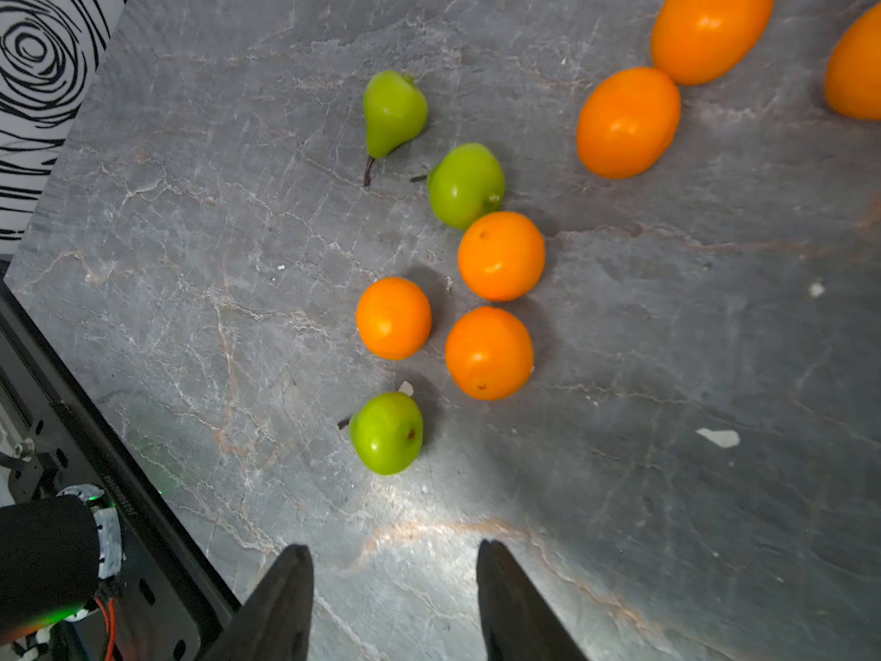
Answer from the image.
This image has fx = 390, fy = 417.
How far forward must the end effector still travel before its fingertips draw even with the green pear at (395, 104)? Roughly is fine.
Answer: Approximately 13 centimetres
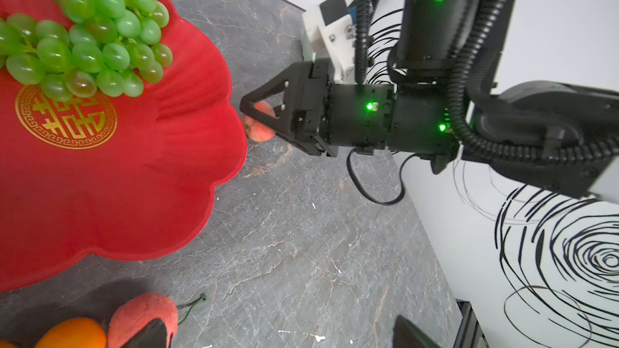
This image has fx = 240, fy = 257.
How far forward must the end effector still travel before its fingertips draw even with the red scalloped fruit bowl at (38, 203)? Roughly is fine.
Answer: Approximately 8 centimetres
